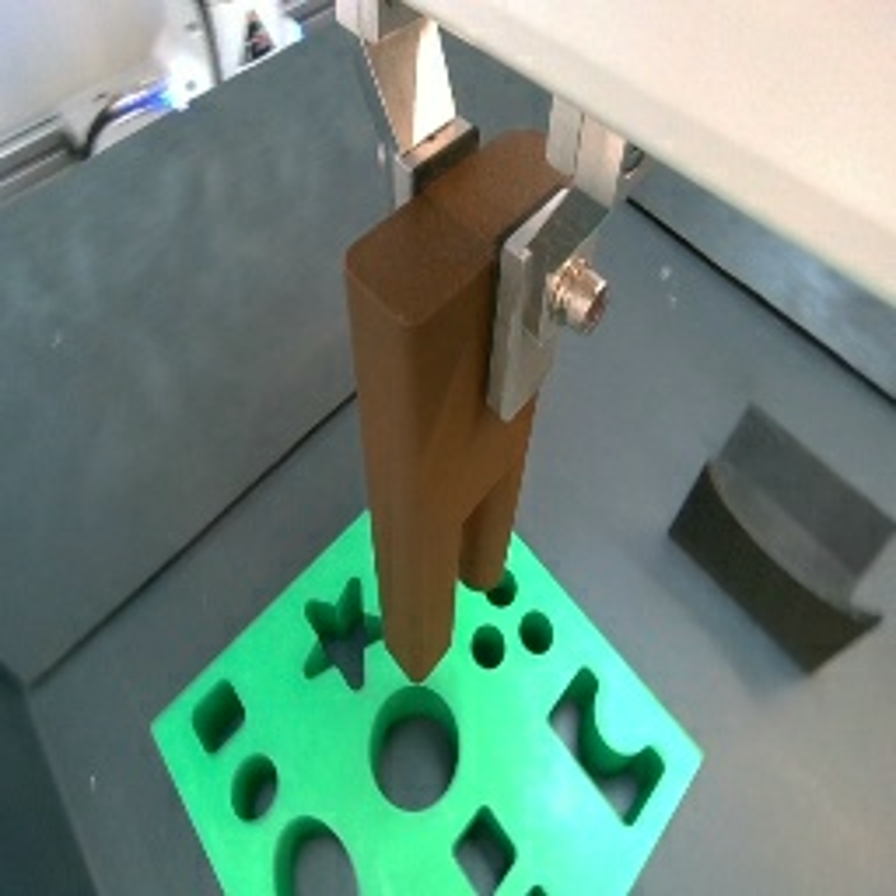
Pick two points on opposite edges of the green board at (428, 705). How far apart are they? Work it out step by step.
Actual size: about 28.8 cm
Edge pixels: (173, 705), (659, 705)
Size in the image = 659 - 173 = 486 px
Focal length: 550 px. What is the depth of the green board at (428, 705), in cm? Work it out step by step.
Distance from the camera = focal length * actual size / size in the image = 550 * 28.8 / 486 = 32.6 cm
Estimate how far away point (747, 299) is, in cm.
54.0
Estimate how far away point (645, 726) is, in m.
0.318
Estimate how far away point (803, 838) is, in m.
0.336
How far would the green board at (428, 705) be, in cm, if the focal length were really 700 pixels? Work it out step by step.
Distance from the camera = focal length * actual size / size in the image = 700 * 28.8 / 486 = 41.5 cm
